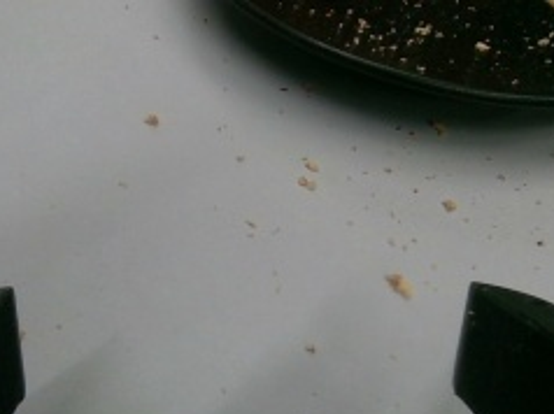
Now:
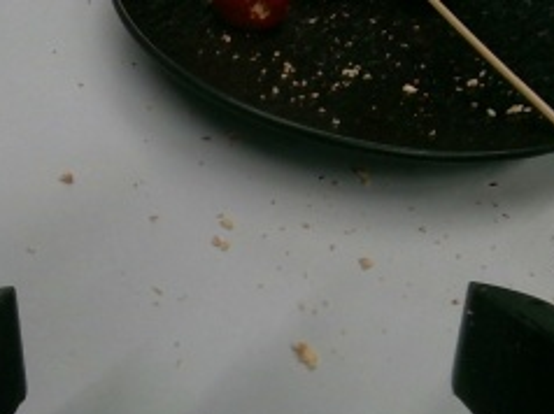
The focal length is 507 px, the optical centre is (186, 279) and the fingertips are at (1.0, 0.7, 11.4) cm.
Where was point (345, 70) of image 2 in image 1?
[417, 29]
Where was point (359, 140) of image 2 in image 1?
[447, 82]
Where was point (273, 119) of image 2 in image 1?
[359, 61]
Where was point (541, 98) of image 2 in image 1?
out of view
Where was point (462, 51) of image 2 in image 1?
[530, 15]
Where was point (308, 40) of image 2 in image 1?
[378, 1]
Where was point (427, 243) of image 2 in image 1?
[507, 189]
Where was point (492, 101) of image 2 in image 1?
out of view
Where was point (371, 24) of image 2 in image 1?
out of view
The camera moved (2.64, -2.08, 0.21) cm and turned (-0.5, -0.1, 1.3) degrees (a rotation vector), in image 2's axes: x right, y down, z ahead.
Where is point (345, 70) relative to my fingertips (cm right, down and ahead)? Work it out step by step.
In image 1: (417, 29)
Lens distortion: small
Without the rotation = (417, 29) rotated by (0.5, 0.1, -1.3) degrees = (413, 18)
Parallax in x = 413 - 345 = 68 px
Pixels from centre = 413 - 186 = 227 px
Depth = (focal length × move right - pixels from centre × move ahead) / parallax = (507 × 2.64 - 227 × 0.21) / 68 = (1338.48 - 47.67) / 68 = 1290.81 / 68 = 19.0 cm
Right of the camera = (x - centre x) × depth / focal length = (345 - 186) × 19.0 / 507 = 6.0 cm
Down from the camera = (y - centre y) × depth / focal length = (70 - 279) × 19.0 / 507 = -7.8 cm
Offset = (right, down, depth) - fingertips = (6.0, -7.8, 19.0) - (1.0, 0.7, 11.4) = (5.0, -8.5, 7.6) cm
Between the fingers? no
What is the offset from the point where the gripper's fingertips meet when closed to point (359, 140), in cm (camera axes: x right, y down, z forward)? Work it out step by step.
In image 1: (447, 82)
Lens distortion: small
Without the rotation = (447, 82) rotated by (0.5, 0.1, -1.3) degrees = (444, 71)
Parallax in x = 444 - 359 = 85 px
Pixels from centre = 444 - 186 = 258 px
Depth = (focal length × move right - pixels from centre × move ahead) / parallax = (507 × 2.64 - 258 × 0.21) / 85 = (1338.48 - 54.18) / 85 = 1284.3 / 85 = 15.1 cm
Right of the camera = (x - centre x) × depth / focal length = (359 - 186) × 15.1 / 507 = 5.2 cm
Down from the camera = (y - centre y) × depth / focal length = (140 - 279) × 15.1 / 507 = -4.1 cm
Offset = (right, down, depth) - fingertips = (5.2, -4.1, 15.1) - (1.0, 0.7, 11.4) = (4.2, -4.8, 3.7) cm
Between the fingers? no
